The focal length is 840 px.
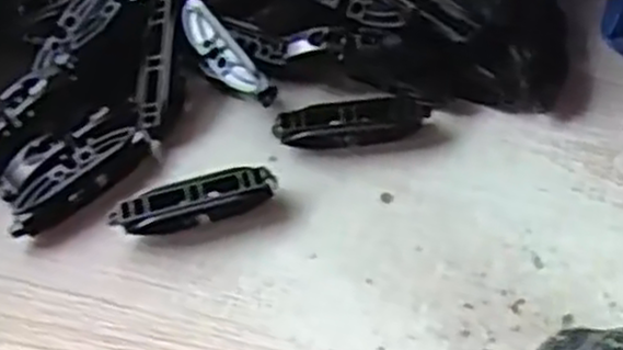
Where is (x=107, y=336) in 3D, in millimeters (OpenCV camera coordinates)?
(-97, 77, 409)

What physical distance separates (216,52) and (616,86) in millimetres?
220

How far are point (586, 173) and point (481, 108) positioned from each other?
0.068m

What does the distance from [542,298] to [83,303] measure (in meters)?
0.223

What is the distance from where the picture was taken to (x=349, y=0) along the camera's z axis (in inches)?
18.00

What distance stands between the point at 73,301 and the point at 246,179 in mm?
104

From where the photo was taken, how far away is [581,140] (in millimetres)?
436

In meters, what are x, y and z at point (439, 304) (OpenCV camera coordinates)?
(0.060, 0.061, 0.390)

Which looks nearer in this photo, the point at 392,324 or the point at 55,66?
the point at 392,324

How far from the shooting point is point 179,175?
0.454 meters

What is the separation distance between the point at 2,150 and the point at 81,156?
0.042 m

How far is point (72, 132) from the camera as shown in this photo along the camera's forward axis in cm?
45.3

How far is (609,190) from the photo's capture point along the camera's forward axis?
41.6 centimetres

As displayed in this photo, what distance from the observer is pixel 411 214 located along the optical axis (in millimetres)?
422

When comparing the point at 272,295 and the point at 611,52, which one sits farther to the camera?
the point at 611,52

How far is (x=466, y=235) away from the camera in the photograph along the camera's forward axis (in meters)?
0.411

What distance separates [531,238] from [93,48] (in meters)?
0.253

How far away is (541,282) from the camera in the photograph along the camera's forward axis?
39.2cm

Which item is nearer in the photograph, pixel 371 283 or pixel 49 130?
pixel 371 283

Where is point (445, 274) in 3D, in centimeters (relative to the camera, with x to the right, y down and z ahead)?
(6.5, 4.8, 40.0)

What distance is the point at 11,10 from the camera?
544 millimetres
